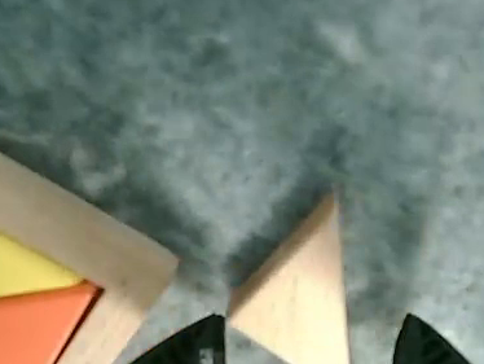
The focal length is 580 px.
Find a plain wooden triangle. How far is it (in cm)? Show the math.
Position in the image: (297, 294)
Endpoints: (231, 306), (344, 297)
Size in the image = √((344 − 231)² + (306 − 297)²) = 113 px
True size ≈ 2.4 cm
Depth = focal length × true size / size in the image = 580 × 2.4 / 113 = 12.3 cm
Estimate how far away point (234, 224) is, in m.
0.118
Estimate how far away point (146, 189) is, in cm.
11.5
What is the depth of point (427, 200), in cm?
11.3
